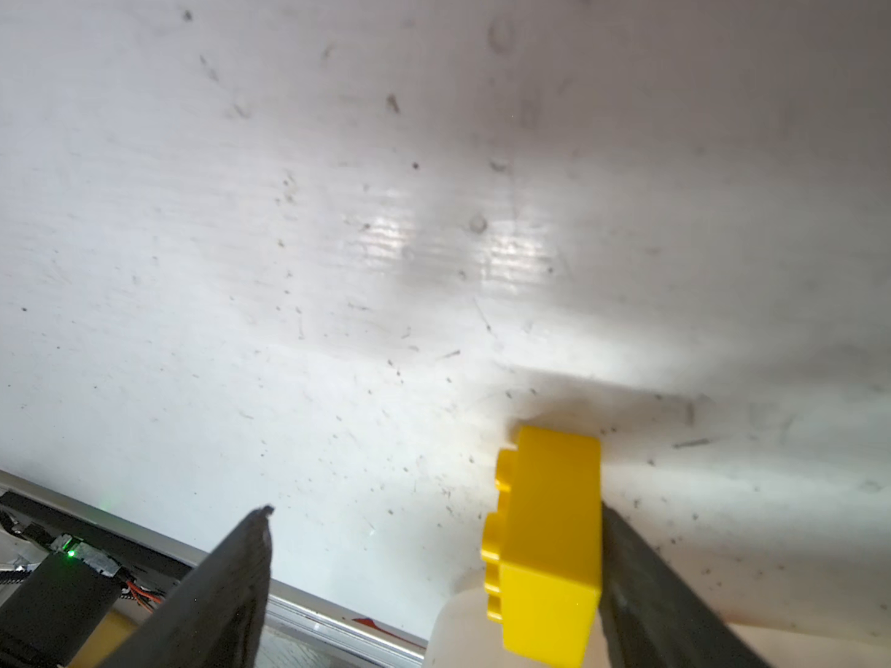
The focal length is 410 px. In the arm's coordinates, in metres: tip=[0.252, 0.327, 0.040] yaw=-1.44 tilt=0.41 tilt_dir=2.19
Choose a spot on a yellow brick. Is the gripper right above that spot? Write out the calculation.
Yellow brick: at (548, 538)
Spot straight below the gripper: (464, 429)
Offset right in the image ≈ 0.024 m
Offset up in the image ≈ 0.008 m (measured in the arm's xy plane; from this camera angle, the point appears below the landing spot)
Image right, in the arm's axes = (cos(yaw), sin(yaw)) = (cos(-1.44), sin(-1.44)) = (0.130, -0.991)
Image up, in the arm's axes = (-sin(yaw), cos(yaw)) = (0.991, 0.130)
Move = offset right × image right + offset up × image up = 0.024 × (0.130, -0.991) + 0.008 × (0.991, 0.130) = (0.011, -0.023) m
Target = tip + move = (0.252, 0.327) + (0.011, -0.023) = (0.263, 0.304) m
Distance to move = √(0.011² + (-0.023)²) = 0.025 m
Lined up (within 0.02 m)? 0.025 ≥ 0.02, so no
